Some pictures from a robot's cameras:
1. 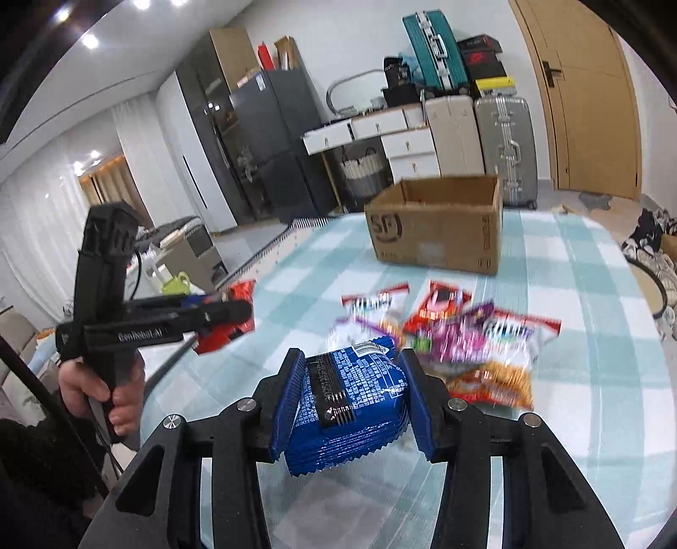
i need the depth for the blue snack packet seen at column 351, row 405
About 0.10 m from the camera.
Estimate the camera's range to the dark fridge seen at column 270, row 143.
2.14 m, roughly.
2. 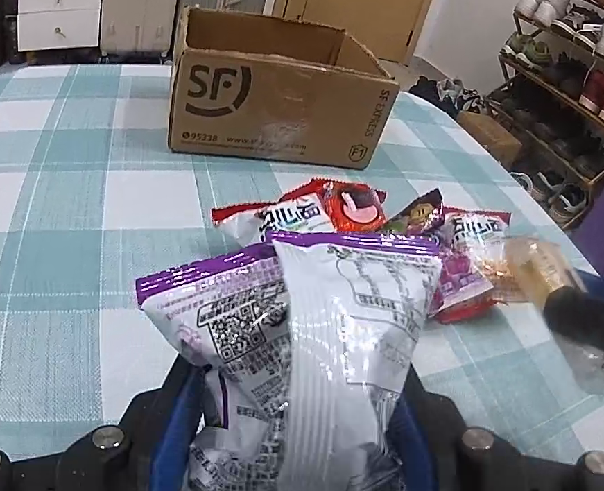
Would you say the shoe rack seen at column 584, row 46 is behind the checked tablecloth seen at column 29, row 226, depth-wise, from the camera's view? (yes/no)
Yes.
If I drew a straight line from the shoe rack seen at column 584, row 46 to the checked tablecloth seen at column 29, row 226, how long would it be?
roughly 2.16 m
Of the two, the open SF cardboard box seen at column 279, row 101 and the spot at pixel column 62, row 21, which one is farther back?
The spot at pixel column 62, row 21 is further away.
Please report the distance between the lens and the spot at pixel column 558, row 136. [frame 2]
The camera is 1.84 m from the spot at pixel column 558, row 136.
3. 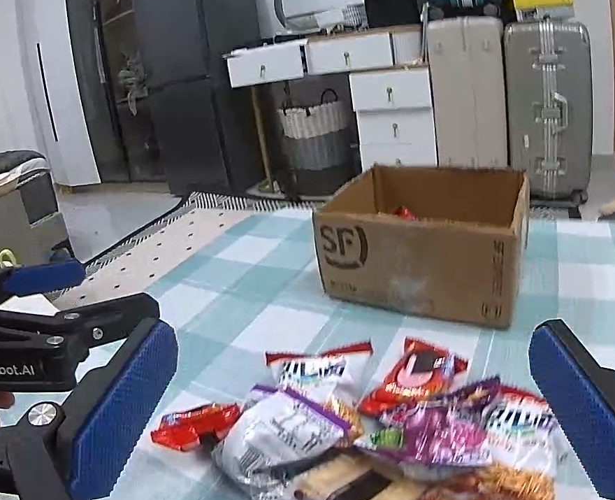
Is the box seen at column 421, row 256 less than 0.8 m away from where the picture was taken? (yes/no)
Yes.
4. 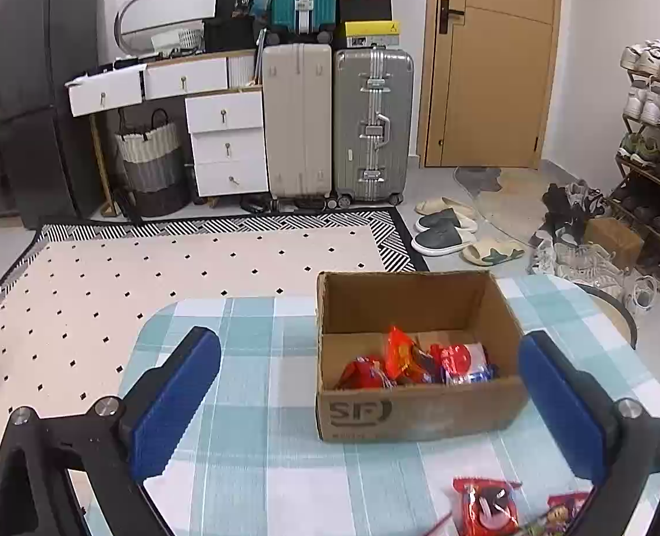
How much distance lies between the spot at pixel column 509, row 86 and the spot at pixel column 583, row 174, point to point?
Somewhere around 0.94 m.
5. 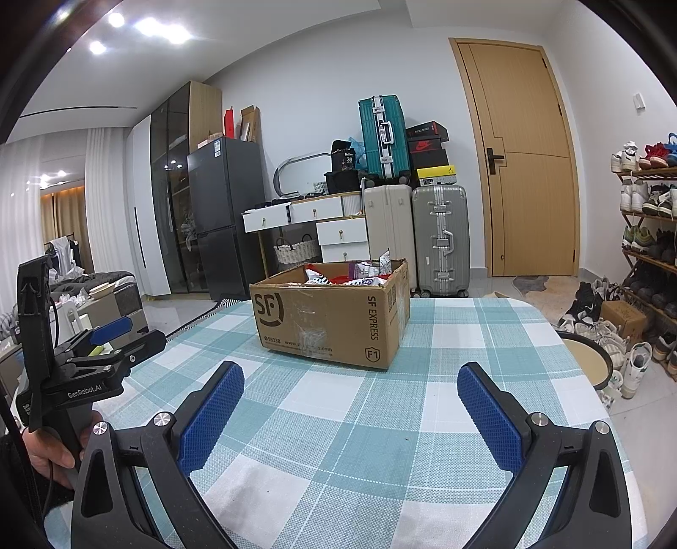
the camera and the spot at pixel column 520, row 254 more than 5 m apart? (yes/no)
No.
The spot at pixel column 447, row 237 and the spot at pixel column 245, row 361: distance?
approx 1.64 m
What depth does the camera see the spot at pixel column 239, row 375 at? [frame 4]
It's about 0.48 m away.
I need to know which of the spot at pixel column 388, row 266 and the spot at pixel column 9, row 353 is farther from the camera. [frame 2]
The spot at pixel column 9, row 353.
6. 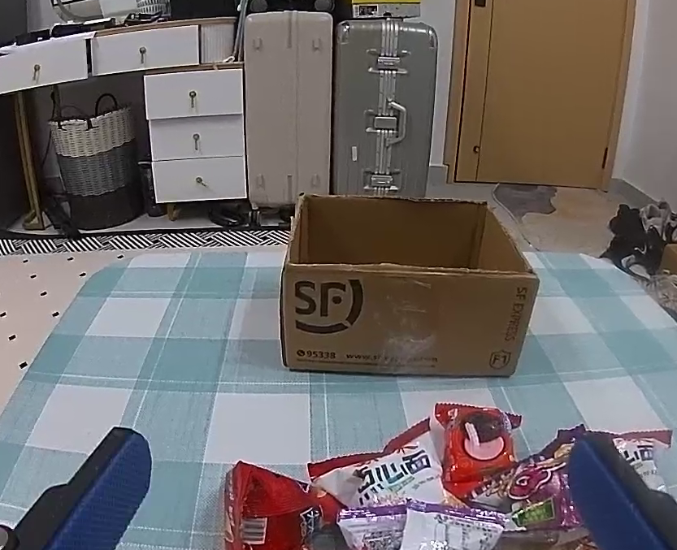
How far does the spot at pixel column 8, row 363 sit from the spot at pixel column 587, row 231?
roughly 2.57 m
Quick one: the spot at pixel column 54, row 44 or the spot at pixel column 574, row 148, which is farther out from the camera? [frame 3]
Looks like the spot at pixel column 54, row 44.
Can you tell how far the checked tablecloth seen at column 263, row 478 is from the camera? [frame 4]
Around 0.35 m.
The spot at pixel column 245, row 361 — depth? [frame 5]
The camera is 0.39 m from the spot at pixel column 245, row 361.
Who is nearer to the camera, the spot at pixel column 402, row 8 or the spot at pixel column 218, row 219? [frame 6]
That's the spot at pixel column 402, row 8.
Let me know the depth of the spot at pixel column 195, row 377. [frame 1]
Depth: 0.36 m.
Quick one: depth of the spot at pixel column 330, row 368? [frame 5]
Around 0.36 m.
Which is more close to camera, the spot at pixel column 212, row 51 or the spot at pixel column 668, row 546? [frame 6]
Pretty sure it's the spot at pixel column 668, row 546.
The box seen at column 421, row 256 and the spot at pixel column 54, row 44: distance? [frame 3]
roughly 3.81 m
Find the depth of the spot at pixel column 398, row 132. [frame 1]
Depth: 1.67 m.
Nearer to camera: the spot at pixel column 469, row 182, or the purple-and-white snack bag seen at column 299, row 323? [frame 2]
The purple-and-white snack bag seen at column 299, row 323, by the look of it.
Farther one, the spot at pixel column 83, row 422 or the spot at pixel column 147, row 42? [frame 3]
The spot at pixel column 147, row 42 sits farther back.
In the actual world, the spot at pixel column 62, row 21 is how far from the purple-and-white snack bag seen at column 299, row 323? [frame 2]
That's roughly 2.13 m.
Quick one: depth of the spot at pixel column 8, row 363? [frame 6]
That's 1.33 m.
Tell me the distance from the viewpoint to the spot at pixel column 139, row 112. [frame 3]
2.80 m.
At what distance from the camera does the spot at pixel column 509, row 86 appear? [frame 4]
Depth: 2.27 m.
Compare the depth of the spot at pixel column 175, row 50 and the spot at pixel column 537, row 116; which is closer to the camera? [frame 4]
The spot at pixel column 175, row 50 is nearer.
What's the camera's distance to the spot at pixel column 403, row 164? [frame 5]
1.73 m or so.
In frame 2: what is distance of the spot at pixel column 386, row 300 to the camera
0.10 m or so.
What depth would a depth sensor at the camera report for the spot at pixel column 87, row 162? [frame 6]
Maybe 2.02 m.
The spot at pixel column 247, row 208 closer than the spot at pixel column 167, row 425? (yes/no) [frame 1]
No.
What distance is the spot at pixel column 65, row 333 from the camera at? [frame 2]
About 0.21 m.
